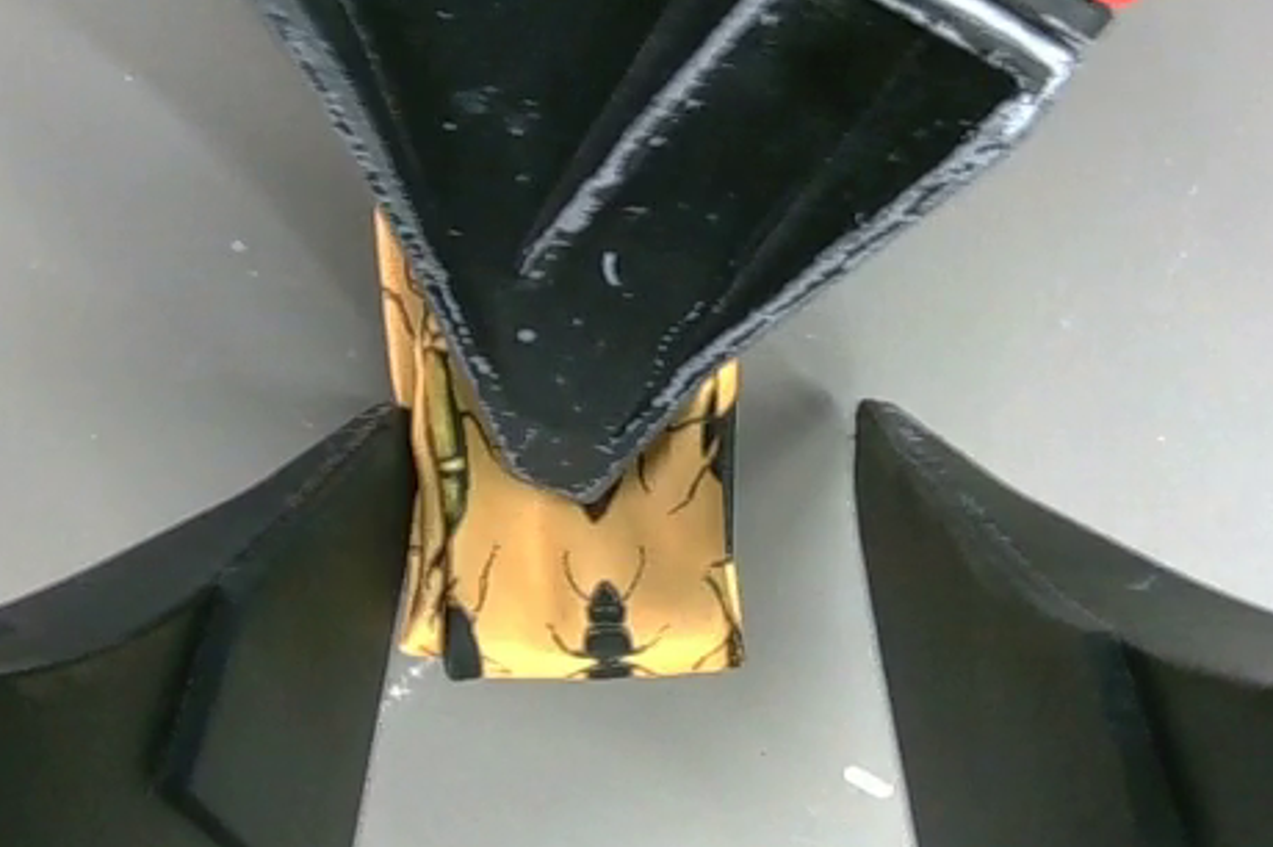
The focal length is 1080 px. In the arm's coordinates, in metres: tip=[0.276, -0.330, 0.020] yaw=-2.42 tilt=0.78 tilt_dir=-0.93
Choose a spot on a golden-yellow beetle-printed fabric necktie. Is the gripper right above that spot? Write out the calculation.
Golden-yellow beetle-printed fabric necktie: at (535, 582)
Going straight down, the gripper lands at: (632, 431)
Gap right in the image: about -0.013 m
Gap up in the image: about -0.019 m
Image right, in the arm's axes = (cos(yaw), sin(yaw)) = (cos(-2.42), sin(-2.42)) = (-0.751, -0.661)
Image up, in the arm's axes = (-sin(yaw), cos(yaw)) = (0.661, -0.751)
Move = gap right * image right + gap up * image up = -0.013 * (-0.751, -0.661) + (-0.019) * (0.661, -0.751) = (-0.003, 0.023) m
Target = tip + move = (0.276, -0.330) + (-0.003, 0.023) = (0.273, -0.307) m
Distance to move = sqrt((-0.003)^2 + 0.023^2) = 0.023 m
Lined up (within 0.02 m)? 0.023 >= 0.02, so no
